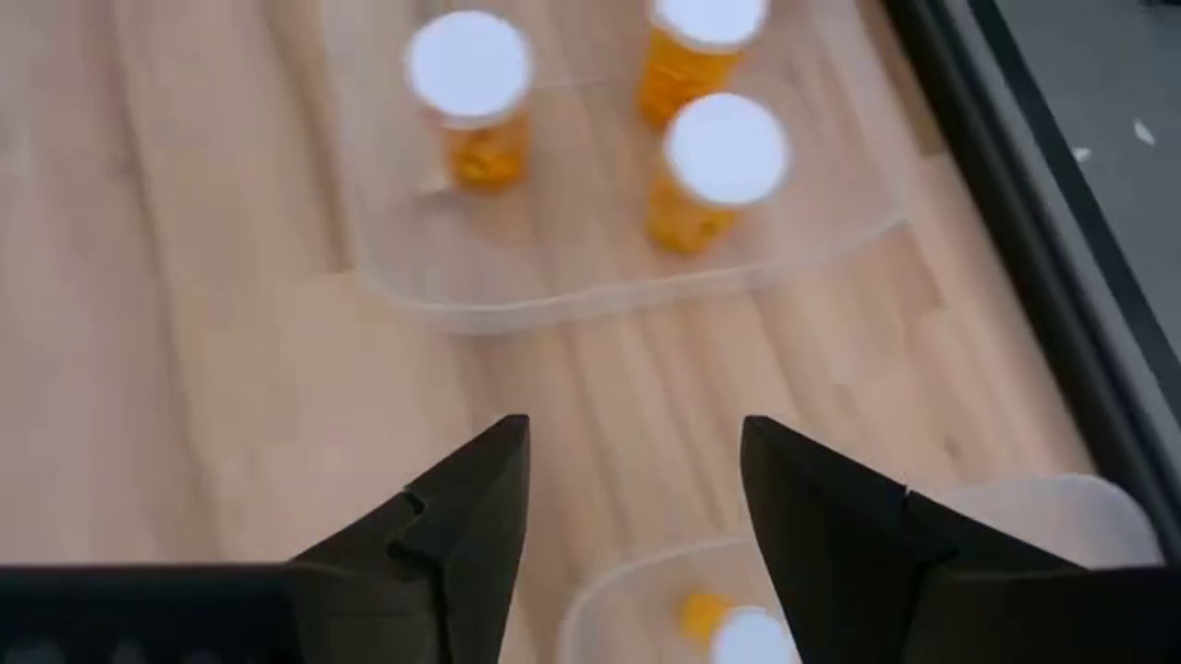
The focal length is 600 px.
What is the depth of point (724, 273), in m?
0.287
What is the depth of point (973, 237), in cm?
30.5
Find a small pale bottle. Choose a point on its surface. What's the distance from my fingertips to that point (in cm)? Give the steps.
Where the fingertips would meet: at (648, 439), depth ≈ 10.9 cm
Small pale bottle: at (469, 58), depth ≈ 22.1 cm
Ahead = object depth - fingertip depth = 22.1 - 10.9 = 11.2 cm
Right of the fingertips ≈ -5.5 cm
Down from the fingertips ≈ -12.2 cm
Straight-line distance = sqrt(ahead^2 + right^2 + down^2) = sqrt(11.2^2 + (-5.5)^2 + (-12.2)^2) = 17.5 cm
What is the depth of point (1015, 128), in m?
0.300
